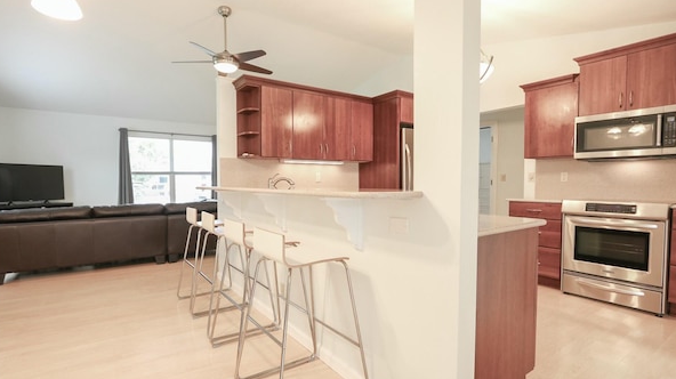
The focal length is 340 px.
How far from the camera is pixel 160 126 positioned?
7.52 m

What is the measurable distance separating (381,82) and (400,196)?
5510 millimetres

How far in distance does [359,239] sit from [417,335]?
55 cm

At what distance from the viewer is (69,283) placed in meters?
3.71

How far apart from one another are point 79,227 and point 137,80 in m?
3.02

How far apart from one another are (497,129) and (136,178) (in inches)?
289

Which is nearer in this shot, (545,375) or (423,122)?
(423,122)

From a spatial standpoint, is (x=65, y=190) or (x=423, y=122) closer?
(x=423, y=122)

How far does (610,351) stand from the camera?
231cm

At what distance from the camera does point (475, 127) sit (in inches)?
55.2

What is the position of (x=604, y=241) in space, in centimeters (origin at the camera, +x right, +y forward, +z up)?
(251, 323, -49)

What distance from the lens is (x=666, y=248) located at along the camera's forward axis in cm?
286

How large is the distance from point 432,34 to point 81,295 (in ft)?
12.9

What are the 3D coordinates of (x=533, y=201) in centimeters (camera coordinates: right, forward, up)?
(214, 374, -13)

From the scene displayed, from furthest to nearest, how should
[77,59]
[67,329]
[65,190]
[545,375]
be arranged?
[65,190]
[77,59]
[67,329]
[545,375]

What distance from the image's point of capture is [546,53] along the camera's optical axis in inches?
163

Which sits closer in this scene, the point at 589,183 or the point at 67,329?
the point at 67,329

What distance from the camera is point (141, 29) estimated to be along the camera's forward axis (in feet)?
15.1

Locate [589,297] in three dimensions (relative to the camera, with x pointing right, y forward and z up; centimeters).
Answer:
(242, 329, -104)

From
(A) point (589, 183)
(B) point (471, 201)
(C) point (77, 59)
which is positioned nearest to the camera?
(B) point (471, 201)

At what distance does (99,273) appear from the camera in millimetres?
4110

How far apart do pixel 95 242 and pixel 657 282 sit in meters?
5.77

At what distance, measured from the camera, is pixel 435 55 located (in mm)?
1412
